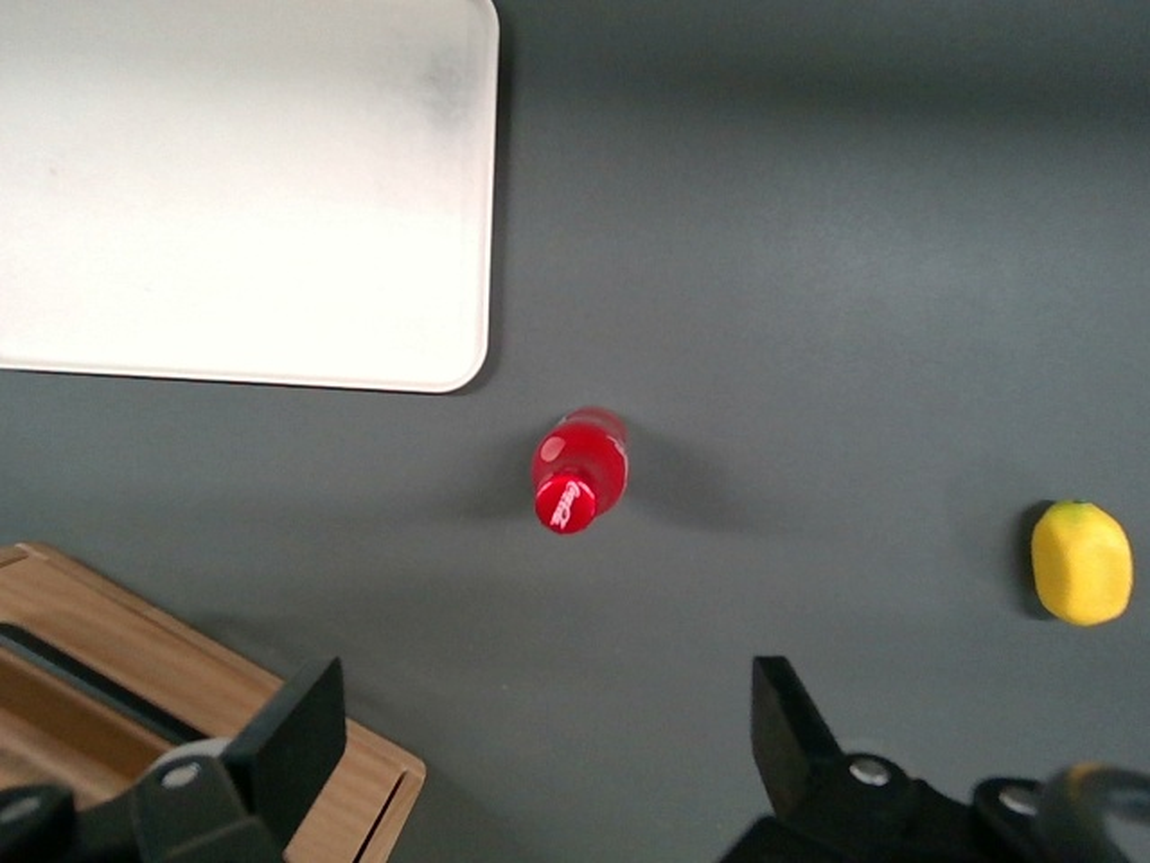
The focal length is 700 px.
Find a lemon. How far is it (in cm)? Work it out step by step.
Position in the image: (1080, 549)
Edges: (1082, 502), (1082, 624)
Span in the image = 624 - 502 = 122 px
True span: about 7.8 cm
Distance from the camera = focal length * true span / span in the image = 700 * 7.8 / 122 = 44.8 cm
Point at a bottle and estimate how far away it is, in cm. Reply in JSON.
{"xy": [581, 457], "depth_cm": 32.7}
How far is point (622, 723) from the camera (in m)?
0.502
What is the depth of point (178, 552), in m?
0.502
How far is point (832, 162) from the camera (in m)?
0.449
